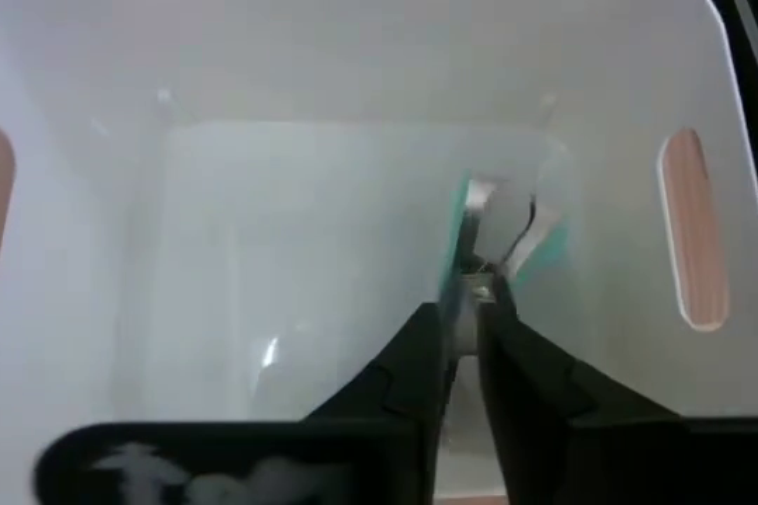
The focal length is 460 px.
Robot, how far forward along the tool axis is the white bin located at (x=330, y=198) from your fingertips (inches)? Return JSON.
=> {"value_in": 3.1}
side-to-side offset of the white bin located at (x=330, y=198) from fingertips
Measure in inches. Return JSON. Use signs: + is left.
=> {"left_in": 1.9}
